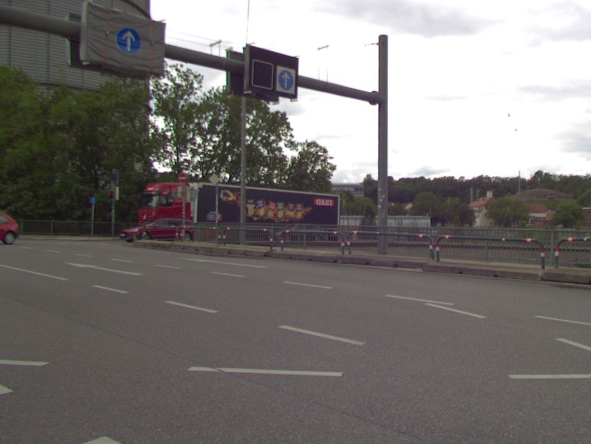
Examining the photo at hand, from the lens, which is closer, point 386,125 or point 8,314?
point 8,314

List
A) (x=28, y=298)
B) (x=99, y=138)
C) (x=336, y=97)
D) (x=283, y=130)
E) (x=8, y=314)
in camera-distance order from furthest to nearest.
(x=283, y=130), (x=99, y=138), (x=336, y=97), (x=28, y=298), (x=8, y=314)

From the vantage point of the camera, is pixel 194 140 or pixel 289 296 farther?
pixel 194 140

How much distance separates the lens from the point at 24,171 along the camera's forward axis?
45139mm

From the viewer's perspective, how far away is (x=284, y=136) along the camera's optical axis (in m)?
53.2

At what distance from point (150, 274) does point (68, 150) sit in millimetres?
31864

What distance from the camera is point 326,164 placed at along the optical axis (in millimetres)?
54483

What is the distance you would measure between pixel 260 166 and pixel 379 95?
33.5 m

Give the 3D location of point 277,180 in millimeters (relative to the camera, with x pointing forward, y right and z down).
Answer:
(50644, -1492, -3626)

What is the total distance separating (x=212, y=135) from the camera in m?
47.0

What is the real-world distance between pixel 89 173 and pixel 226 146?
11084 mm

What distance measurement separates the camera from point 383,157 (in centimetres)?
1990

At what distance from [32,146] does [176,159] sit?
1132cm

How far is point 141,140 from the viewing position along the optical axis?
45265 millimetres

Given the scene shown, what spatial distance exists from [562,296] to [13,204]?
4066 cm

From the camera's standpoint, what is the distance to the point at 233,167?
159 ft

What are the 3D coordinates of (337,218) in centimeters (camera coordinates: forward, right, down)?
(4765, 369, -32)

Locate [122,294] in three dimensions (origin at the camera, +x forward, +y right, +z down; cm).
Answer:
(1174, -338, 139)

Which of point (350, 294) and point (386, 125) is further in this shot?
point (386, 125)

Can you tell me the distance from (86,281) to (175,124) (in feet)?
122

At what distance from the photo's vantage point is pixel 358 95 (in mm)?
19128

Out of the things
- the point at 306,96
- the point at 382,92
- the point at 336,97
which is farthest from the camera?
the point at 382,92

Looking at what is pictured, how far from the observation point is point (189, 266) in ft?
63.0
